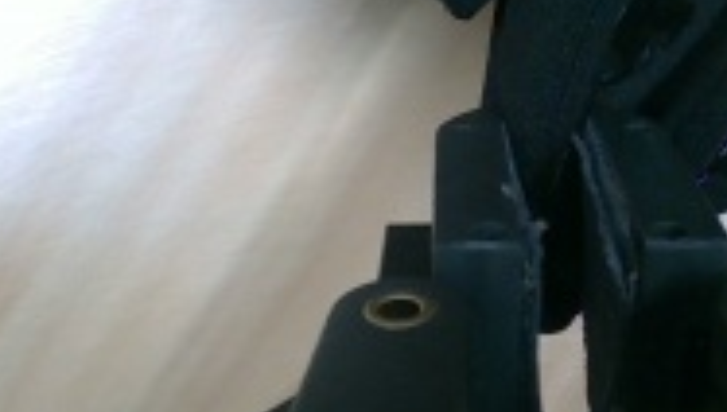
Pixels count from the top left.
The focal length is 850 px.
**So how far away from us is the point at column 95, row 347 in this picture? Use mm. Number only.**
147

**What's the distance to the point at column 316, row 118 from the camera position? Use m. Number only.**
0.143

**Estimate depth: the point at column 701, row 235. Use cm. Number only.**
7.4

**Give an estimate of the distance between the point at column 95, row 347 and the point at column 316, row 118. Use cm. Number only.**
5.3

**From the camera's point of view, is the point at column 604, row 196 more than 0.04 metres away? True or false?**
True

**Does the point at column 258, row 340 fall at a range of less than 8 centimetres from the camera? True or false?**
False

